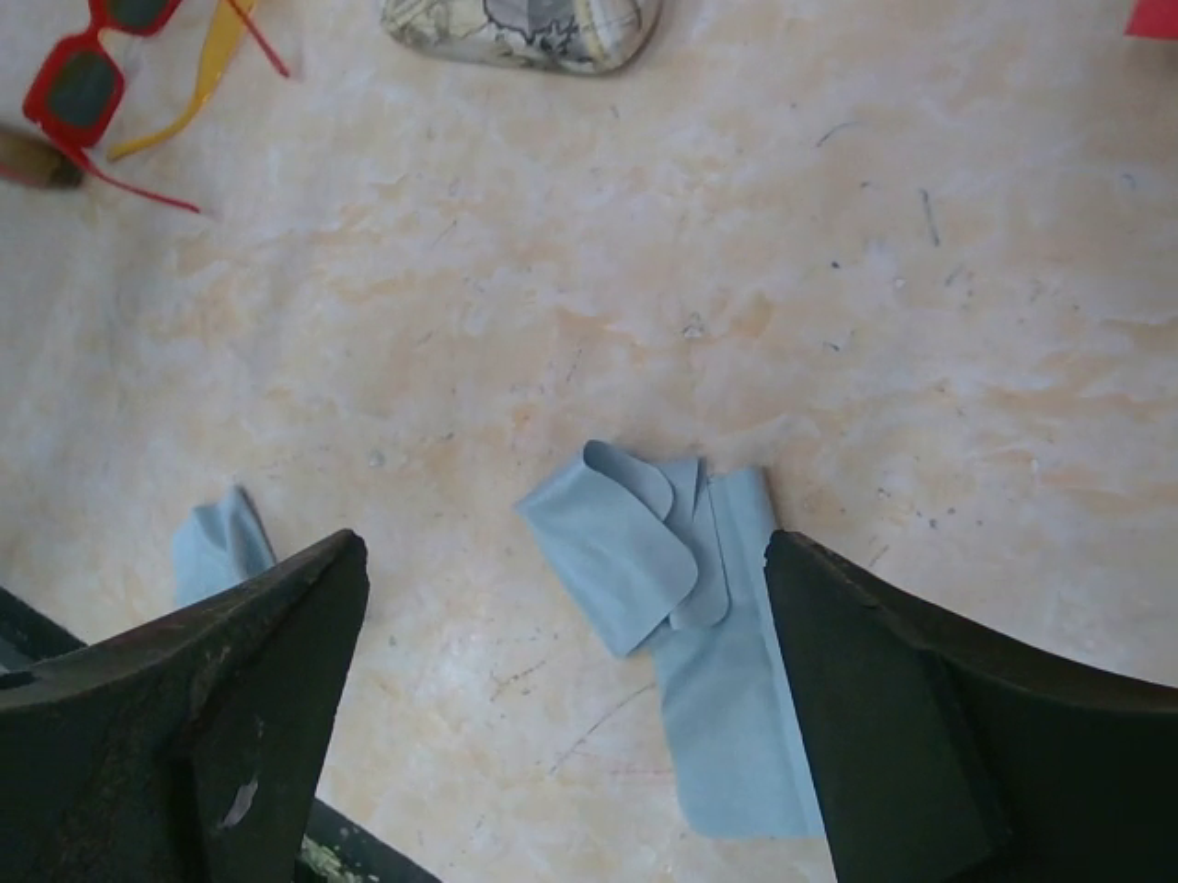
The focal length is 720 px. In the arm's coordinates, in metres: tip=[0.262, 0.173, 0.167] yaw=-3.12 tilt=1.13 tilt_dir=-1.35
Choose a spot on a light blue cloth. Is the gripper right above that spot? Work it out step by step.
Light blue cloth: at (656, 547)
Spot straight below the gripper: (720, 574)
Offset right in the image ≈ -0.023 m
Offset up in the image ≈ 0.010 m
Image right, in the arm's axes = (cos(yaw), sin(yaw)) = (cos(-3.12), sin(-3.12)) = (-1.000, -0.022)
Image up, in the arm's axes = (-sin(yaw), cos(yaw)) = (0.022, -1.000)
Move = offset right × image right + offset up × image up = -0.023 × (-1.000, -0.022) + 0.010 × (0.022, -1.000) = (0.023, -0.009) m
Goal = tip + move = (0.262, 0.173) + (0.023, -0.009) = (0.285, 0.164) m
Distance to move = √(0.023² + (-0.009)²) = 0.025 m
Lined up (within 0.02 m)? 0.025 ≥ 0.02, so no
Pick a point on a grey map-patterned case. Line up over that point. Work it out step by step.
Grey map-patterned case: at (549, 35)
Spot straight below the gripper: (720, 574)
Offset right in the image ≈ -0.061 m
Offset up in the image ≈ 0.241 m
Image right, in the arm's axes = (cos(yaw), sin(yaw)) = (cos(-3.12), sin(-3.12)) = (-1.000, -0.022)
Image up, in the arm's axes = (-sin(yaw), cos(yaw)) = (0.022, -1.000)
Move = offset right × image right + offset up × image up = -0.061 × (-1.000, -0.022) + 0.241 × (0.022, -1.000) = (0.066, -0.240) m
Goal = tip + move = (0.262, 0.173) + (0.066, -0.240) = (0.328, -0.067) m
Distance to move = √(0.066² + (-0.240)²) = 0.249 m
Lined up before moving (within 0.02 m)? 0.249 ≥ 0.02, so no
